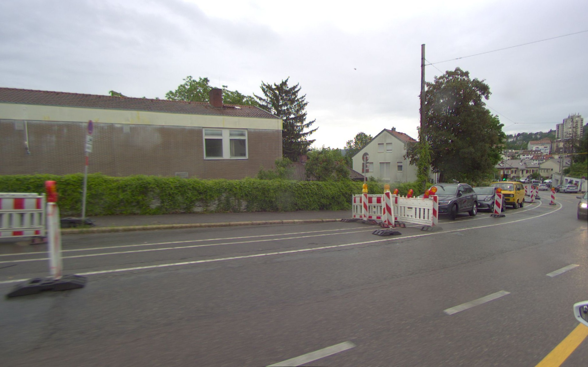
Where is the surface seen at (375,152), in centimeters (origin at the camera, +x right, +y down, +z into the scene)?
(1205, -477, 4555)

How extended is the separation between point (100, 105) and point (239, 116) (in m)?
8.55

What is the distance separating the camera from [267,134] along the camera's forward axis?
23.3 m

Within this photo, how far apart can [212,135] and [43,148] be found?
370 inches

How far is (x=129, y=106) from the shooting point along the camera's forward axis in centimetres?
1955

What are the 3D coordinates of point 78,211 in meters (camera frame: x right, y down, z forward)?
(-7.24, 0.81, 10.05)

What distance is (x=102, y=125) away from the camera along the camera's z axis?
18.0 m

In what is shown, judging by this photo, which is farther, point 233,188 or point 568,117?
point 568,117

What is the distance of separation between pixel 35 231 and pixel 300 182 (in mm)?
9740

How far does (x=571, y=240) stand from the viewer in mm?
8237

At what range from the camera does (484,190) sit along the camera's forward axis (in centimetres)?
1595

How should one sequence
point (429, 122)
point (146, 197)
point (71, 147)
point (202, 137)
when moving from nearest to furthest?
1. point (146, 197)
2. point (71, 147)
3. point (202, 137)
4. point (429, 122)

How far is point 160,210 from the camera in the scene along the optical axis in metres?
11.1

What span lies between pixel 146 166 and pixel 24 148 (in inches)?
235

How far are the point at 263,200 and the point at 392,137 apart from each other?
115 ft

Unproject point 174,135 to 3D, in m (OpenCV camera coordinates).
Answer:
(-8.06, -3.18, 19.96)

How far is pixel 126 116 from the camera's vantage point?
60.7ft

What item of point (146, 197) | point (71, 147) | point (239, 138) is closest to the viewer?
point (146, 197)

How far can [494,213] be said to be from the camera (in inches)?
618

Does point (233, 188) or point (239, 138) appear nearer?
point (233, 188)

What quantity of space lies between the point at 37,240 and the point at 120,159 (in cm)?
1277

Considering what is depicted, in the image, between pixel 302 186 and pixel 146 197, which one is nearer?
pixel 146 197

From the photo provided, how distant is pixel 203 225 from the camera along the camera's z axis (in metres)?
9.51
